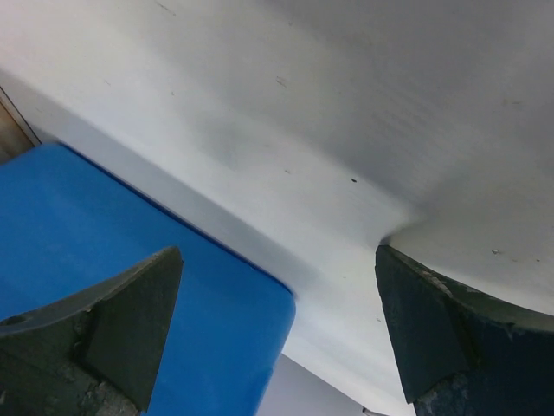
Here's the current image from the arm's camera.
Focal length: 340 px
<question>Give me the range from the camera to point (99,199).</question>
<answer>9.9 in</answer>
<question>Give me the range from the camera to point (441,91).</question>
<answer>3.2 in</answer>
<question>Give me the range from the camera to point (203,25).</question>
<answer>4.1 in</answer>
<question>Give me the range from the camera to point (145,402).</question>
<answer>4.3 in</answer>
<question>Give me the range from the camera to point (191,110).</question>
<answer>5.7 in</answer>
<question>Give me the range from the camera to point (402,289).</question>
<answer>4.5 in</answer>
